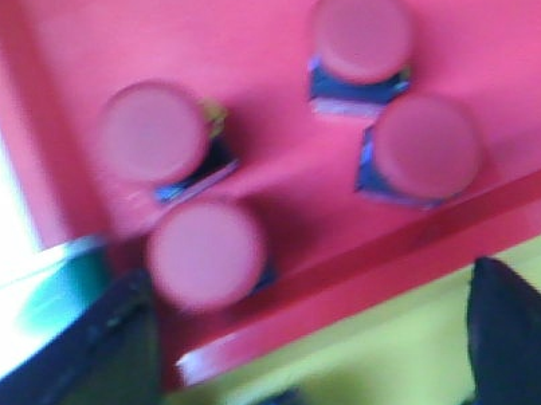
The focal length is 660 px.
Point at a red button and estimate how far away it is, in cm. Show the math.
Position in the image: (208, 244)
Endpoints: (146, 254), (266, 254)
Size in pixels = 266 − 146 = 120 px
Physical size ≈ 4.0 cm
Depth = focal length × physical size / size in pixels = 660 × 4.0 / 120 = 22.0 cm
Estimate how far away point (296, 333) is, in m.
0.259
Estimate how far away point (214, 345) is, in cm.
25.8
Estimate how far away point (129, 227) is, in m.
0.295
